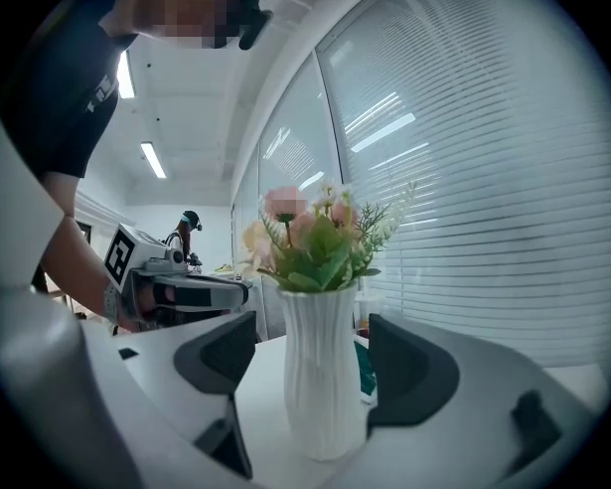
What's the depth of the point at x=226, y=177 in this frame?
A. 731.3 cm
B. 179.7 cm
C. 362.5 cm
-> C. 362.5 cm
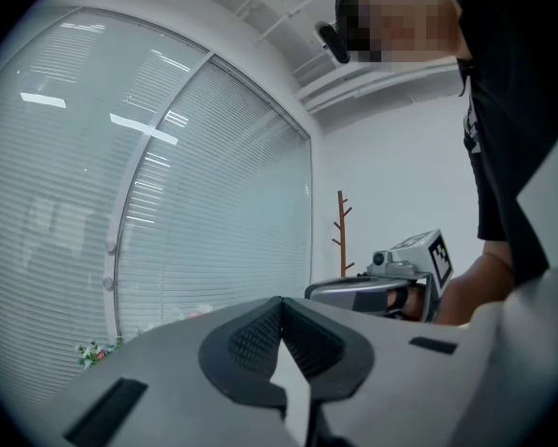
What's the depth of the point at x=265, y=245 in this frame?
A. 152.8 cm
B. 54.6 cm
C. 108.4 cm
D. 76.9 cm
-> D. 76.9 cm
